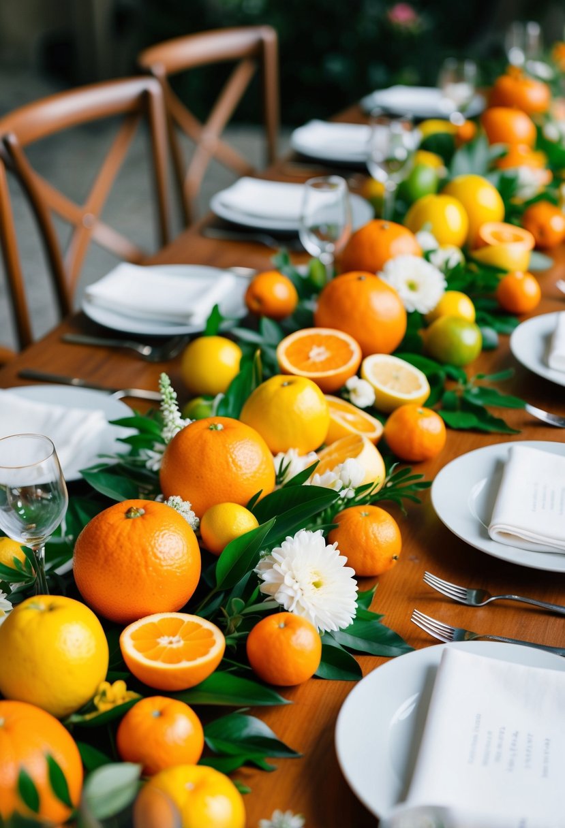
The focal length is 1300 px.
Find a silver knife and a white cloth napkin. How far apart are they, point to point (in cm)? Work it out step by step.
Silver knife: at (88, 384), depth ≈ 167.7 cm
White cloth napkin: at (160, 293), depth ≈ 183.4 cm
Offset in the image plane ≈ 15.3 cm
Depth offset = 183.4 − 167.7 = 15.7 cm
Total distance = √(offset in the image plane² + depth offset²) = √(15.3² + 15.7²) = 21.9 cm
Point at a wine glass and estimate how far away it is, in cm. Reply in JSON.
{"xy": [326, 218], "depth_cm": 177.1}
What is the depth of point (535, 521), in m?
1.37
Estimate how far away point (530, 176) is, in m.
2.12
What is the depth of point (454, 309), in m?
1.71
